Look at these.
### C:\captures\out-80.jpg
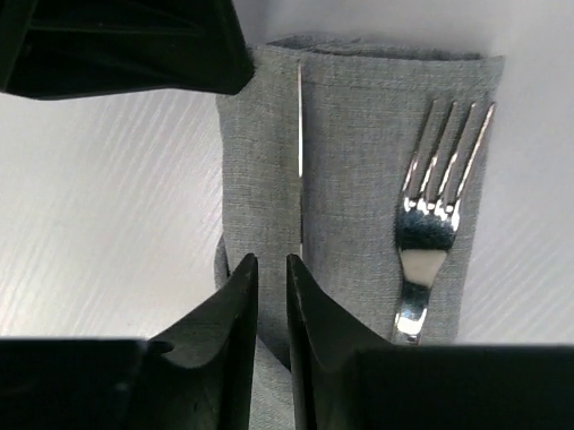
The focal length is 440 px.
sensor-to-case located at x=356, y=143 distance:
6.2 inches
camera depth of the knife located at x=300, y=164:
6.3 inches
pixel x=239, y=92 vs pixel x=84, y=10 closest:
pixel x=84, y=10
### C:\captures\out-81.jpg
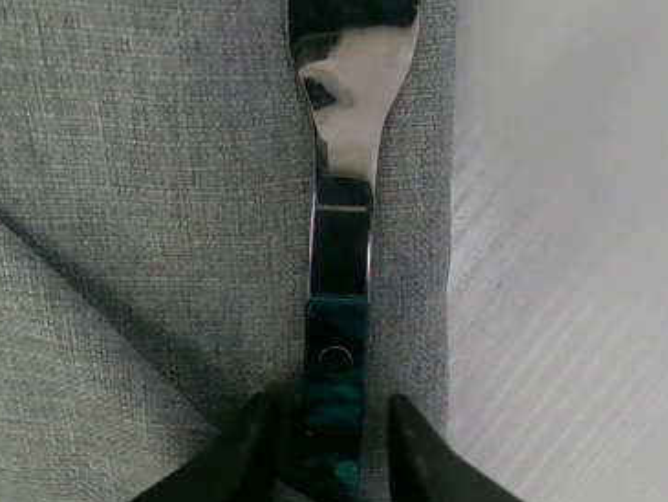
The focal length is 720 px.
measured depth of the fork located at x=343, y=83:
5.2 inches
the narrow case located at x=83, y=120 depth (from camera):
5.1 inches
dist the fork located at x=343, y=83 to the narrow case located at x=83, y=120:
1.8 inches
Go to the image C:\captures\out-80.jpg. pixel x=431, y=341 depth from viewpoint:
7.3 inches
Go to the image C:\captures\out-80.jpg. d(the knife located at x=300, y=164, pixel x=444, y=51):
2.6 inches
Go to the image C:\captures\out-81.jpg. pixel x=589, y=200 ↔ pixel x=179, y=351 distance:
3.6 inches
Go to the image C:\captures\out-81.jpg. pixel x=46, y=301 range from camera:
5.2 inches
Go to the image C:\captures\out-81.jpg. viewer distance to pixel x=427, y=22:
5.3 inches
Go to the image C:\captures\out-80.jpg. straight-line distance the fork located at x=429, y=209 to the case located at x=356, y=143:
1.6 inches
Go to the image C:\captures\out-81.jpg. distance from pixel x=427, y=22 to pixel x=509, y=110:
1.0 inches
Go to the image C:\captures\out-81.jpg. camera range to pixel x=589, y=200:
6.0 inches
